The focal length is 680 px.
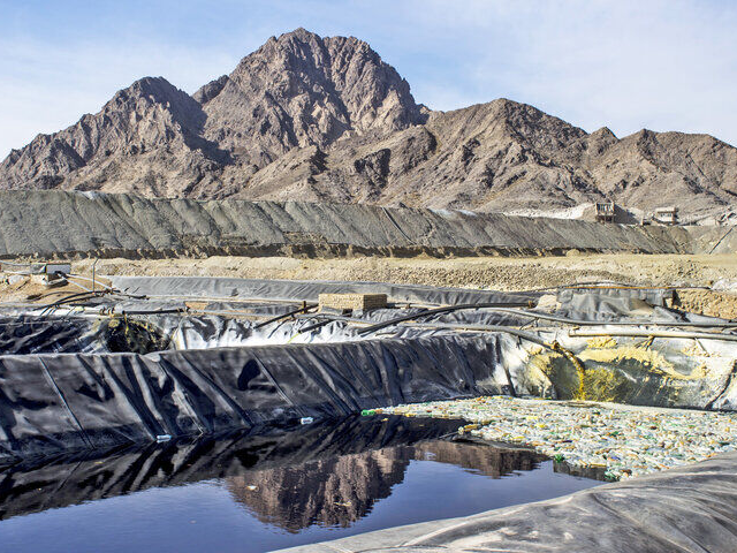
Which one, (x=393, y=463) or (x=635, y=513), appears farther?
(x=393, y=463)

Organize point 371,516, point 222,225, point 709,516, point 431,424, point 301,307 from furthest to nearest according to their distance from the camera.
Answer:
1. point 222,225
2. point 301,307
3. point 431,424
4. point 371,516
5. point 709,516

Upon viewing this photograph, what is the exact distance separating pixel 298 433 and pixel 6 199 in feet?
136

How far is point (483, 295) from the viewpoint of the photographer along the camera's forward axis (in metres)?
16.2

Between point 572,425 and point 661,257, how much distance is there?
2785 cm

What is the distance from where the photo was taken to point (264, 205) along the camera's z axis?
1953 inches

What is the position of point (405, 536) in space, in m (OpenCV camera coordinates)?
(0.20, 1.36, 3.58)

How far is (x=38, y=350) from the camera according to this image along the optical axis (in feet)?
39.0

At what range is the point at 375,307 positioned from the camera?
500 inches

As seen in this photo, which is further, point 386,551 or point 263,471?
point 263,471

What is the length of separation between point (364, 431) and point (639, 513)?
408 cm

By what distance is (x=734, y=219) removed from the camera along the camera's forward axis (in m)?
59.1

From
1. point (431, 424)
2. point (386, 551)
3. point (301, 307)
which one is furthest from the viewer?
point (301, 307)

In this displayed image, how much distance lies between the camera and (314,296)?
17692 mm

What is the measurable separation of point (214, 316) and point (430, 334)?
15.4 feet

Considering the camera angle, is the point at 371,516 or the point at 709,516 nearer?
the point at 709,516

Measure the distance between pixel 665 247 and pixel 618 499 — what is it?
5920cm

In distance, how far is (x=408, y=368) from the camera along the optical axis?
8.51 m

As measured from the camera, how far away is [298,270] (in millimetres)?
27430

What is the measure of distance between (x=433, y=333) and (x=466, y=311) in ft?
8.10

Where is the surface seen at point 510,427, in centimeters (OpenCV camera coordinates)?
(144, 153, 693)

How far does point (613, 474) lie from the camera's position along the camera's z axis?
5340 millimetres

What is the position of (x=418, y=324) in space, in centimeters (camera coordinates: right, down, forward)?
(78, 75, 1069)
